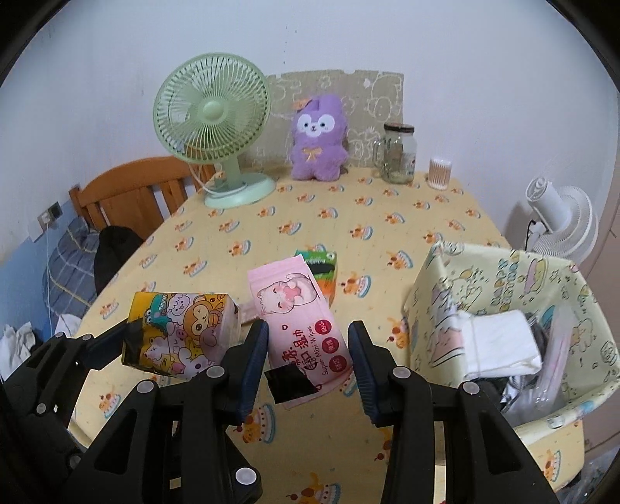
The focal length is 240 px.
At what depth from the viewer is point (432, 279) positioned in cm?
15.5

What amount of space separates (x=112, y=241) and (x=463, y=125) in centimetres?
116.3

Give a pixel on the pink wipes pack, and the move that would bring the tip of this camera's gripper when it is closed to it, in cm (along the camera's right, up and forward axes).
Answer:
(302, 322), offset (-0.4, 0.8, -0.6)

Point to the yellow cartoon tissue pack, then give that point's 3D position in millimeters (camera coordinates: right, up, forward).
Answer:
(182, 330), at (-68, -34, 113)

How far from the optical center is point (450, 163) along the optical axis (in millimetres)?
450

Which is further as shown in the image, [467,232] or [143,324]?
[467,232]

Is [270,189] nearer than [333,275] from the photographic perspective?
No

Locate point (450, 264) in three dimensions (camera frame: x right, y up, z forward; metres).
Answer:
(0.118, 0.002, 0.173)

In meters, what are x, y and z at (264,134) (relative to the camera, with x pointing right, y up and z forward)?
(-0.124, 0.372, 0.589)

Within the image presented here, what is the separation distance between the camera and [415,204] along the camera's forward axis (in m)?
0.43

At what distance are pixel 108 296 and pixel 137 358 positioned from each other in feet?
0.99

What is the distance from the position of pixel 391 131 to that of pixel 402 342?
0.45m

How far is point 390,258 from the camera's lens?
0.31 metres

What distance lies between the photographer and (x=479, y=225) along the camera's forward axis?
0.36 metres

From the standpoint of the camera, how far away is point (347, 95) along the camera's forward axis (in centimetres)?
49.0

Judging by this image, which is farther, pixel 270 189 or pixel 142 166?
pixel 142 166

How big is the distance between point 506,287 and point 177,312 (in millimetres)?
270

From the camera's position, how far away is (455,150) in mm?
519

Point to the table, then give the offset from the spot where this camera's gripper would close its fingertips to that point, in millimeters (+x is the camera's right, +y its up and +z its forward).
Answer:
[388,217], offset (139, 123, 267)

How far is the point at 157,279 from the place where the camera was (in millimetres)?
320
